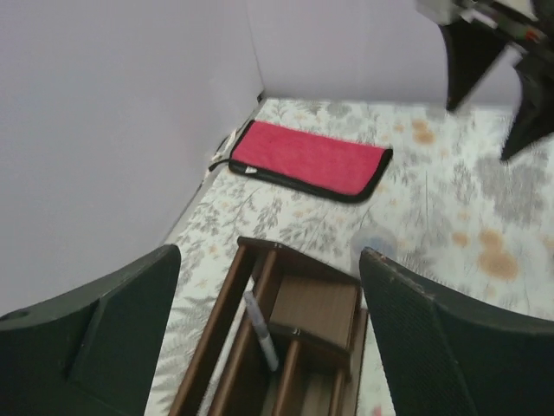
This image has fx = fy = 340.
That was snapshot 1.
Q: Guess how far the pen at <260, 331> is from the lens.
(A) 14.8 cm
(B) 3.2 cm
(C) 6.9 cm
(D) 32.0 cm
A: D
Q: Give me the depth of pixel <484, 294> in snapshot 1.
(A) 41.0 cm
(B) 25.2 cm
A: A
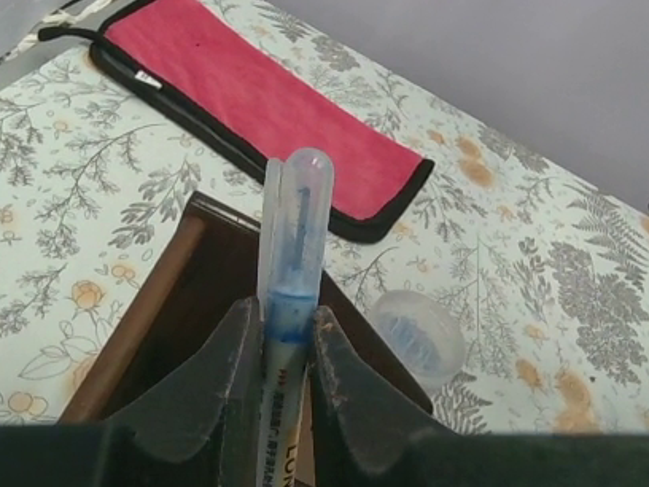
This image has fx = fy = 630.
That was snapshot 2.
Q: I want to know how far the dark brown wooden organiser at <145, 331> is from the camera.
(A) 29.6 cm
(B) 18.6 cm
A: B
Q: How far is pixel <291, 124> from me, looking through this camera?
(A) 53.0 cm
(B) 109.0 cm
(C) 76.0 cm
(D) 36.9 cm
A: A
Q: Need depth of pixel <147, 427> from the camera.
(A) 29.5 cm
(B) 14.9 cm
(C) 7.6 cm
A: C
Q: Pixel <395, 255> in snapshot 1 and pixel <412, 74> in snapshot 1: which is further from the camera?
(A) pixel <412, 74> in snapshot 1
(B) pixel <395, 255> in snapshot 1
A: A
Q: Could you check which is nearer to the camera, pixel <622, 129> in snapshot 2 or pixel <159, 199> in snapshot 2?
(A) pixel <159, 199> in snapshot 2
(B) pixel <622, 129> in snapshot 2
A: A
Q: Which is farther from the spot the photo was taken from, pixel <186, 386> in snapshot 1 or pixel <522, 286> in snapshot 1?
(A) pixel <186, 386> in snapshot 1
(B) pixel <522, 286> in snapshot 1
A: B
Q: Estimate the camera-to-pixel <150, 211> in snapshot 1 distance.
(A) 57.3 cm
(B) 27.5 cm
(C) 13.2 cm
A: A
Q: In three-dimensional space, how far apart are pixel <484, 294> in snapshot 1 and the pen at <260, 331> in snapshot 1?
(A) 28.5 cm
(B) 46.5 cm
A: A
